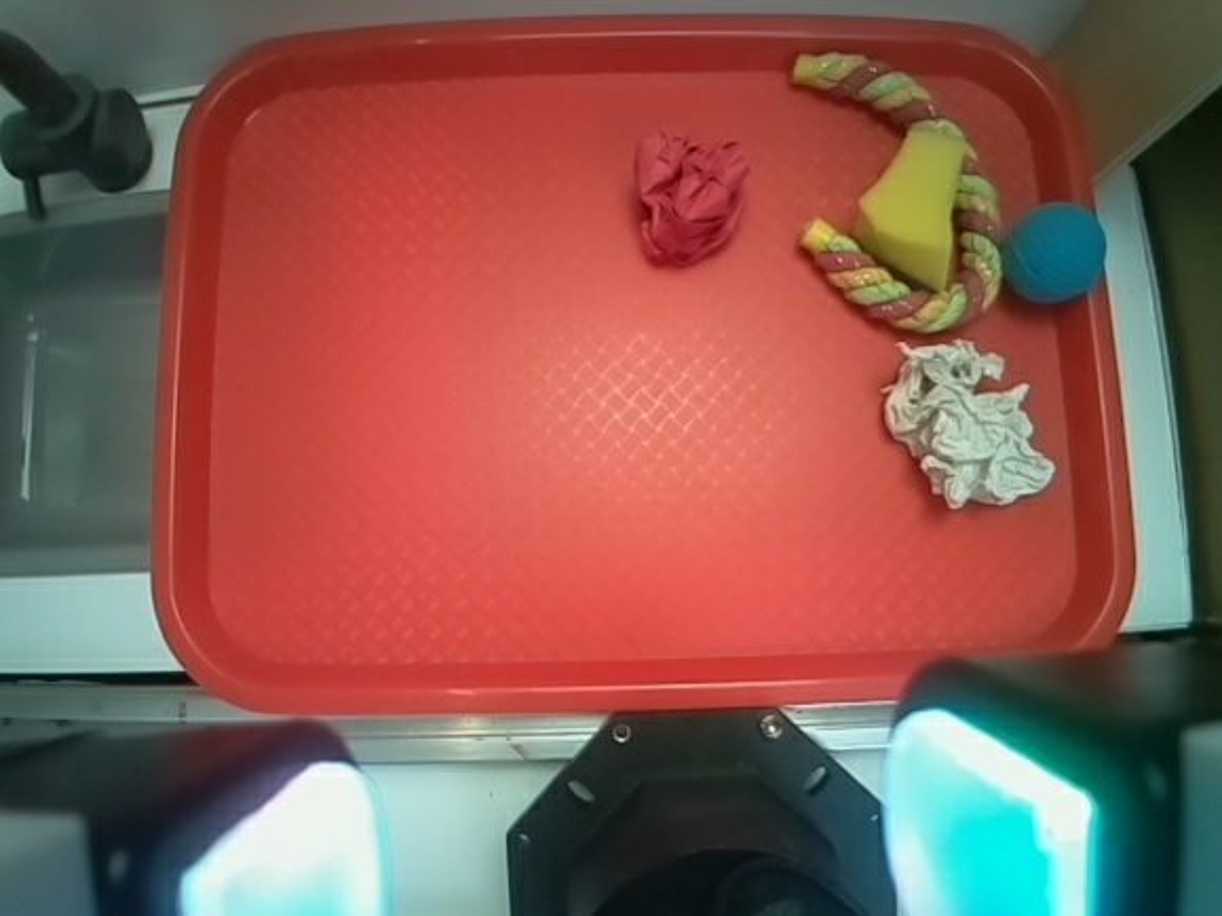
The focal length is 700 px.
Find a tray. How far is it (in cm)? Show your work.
Location: (423, 528)
Endpoints: (159, 374), (1113, 352)
Size in pixels = sqrt((1113 - 159)**2 + (374 - 352)**2) = 954 px
Physical size ~ 41.2 cm
Distance = focal length * physical size / size in pixels = 700 * 41.2 / 954 = 30.2 cm
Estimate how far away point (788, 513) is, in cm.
29.9
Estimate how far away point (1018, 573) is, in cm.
29.8
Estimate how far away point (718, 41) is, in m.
0.30
